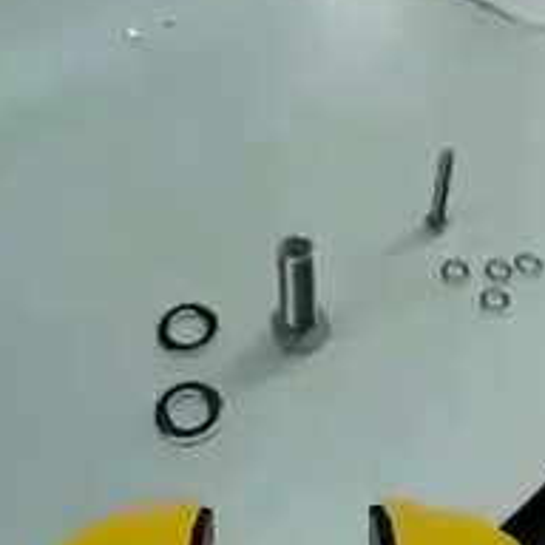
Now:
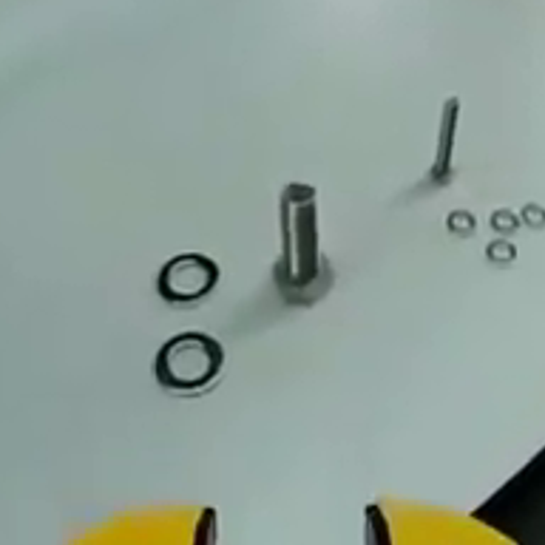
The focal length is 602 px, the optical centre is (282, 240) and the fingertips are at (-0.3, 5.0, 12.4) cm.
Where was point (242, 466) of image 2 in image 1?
[243, 510]
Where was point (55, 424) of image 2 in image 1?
[57, 468]
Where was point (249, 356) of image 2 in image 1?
[248, 405]
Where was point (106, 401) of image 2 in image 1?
[107, 447]
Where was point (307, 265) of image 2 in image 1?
[304, 317]
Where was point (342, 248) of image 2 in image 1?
[339, 299]
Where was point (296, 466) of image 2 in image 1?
[296, 511]
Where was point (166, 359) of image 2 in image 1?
[165, 408]
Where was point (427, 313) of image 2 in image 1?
[422, 362]
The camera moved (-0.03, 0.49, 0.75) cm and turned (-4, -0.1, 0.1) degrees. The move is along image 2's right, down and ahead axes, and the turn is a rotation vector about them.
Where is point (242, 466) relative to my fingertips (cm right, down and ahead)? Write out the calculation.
Same point in image 1: (243, 510)
Lens distortion: too large to triangulate
Depth: about 26.4 cm
Right of the camera: about -1.9 cm
Down from the camera: about 10.5 cm
From the fingertips = (right, down, depth) - fingertips = (-1.9, 10.5, 26.4) - (-0.3, 5.0, 12.4) = (-1.6, 5.5, 14.0) cm
If I closed now, would that point be between the fingertips? no
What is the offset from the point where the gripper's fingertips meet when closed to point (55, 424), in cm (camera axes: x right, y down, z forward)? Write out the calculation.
Same point in image 1: (57, 468)
Lens distortion: too large to triangulate
Depth: about 28.0 cm
Right of the camera: about -11.6 cm
Down from the camera: about 9.3 cm
From the fingertips = (right, down, depth) - fingertips = (-11.6, 9.3, 28.0) - (-0.3, 5.0, 12.4) = (-11.3, 4.3, 15.6) cm
If I closed now, would that point be between the fingertips? no
